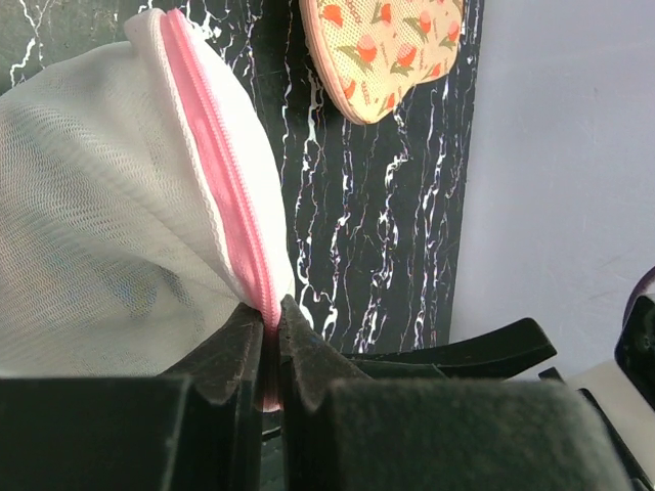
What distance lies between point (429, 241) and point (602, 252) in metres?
0.249

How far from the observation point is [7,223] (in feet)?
0.471

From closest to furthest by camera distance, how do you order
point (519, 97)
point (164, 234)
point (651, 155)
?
point (164, 234) < point (651, 155) < point (519, 97)

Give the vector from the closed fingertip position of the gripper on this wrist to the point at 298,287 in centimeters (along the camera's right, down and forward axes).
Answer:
(-0.9, 2.0, 26.3)

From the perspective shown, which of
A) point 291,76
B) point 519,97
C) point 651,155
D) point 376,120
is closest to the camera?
point 291,76

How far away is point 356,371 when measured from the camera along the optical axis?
8.4 centimetres

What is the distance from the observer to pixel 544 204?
717 mm

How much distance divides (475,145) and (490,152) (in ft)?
0.092

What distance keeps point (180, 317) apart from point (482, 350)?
0.157m

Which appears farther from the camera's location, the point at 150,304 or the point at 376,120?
the point at 376,120

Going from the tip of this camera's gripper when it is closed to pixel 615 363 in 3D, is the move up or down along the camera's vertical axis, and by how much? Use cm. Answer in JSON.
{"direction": "down", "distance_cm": 3.7}

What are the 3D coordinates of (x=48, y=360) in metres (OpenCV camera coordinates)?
(-0.105, 0.043, 0.154)

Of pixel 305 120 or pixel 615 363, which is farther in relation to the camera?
pixel 305 120

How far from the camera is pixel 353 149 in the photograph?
46.6 centimetres

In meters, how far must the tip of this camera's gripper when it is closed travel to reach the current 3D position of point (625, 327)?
0.171

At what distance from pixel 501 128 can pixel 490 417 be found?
802mm

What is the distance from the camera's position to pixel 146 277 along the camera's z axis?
13.9cm

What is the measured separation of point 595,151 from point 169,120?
2.346ft

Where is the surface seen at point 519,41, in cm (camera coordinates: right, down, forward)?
(30.7, -32.9, 74.9)

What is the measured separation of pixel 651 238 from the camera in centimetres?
63.6

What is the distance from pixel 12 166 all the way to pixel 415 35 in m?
0.401

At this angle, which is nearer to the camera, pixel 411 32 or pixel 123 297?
pixel 123 297

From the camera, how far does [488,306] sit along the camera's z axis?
0.762 m

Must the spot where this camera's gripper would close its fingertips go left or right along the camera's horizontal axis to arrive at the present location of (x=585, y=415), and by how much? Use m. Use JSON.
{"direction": "right", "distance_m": 0.038}

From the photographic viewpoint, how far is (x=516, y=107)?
0.748 metres

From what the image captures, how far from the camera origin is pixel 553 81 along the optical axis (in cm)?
71.8

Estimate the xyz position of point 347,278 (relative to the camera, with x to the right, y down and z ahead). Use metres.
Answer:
(0.020, 0.035, 0.477)
